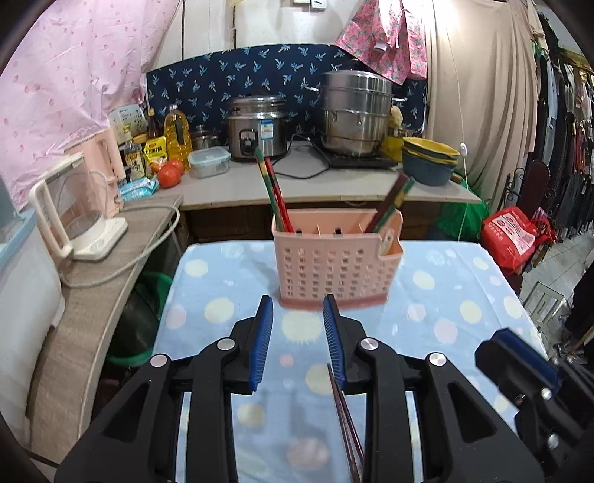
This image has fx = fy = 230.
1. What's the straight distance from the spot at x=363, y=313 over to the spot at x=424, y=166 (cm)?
The distance is about 63.5 centimetres.
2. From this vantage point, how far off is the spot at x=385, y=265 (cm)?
Somewhere near 31.4 centimetres.
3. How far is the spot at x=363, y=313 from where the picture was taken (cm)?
The spot at x=363, y=313 sits about 35.2 centimetres away.
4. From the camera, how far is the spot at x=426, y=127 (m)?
Somewhere near 0.960 metres.
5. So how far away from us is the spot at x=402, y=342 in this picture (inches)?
Close to 11.8 inches.
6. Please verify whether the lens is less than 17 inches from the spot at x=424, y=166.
no
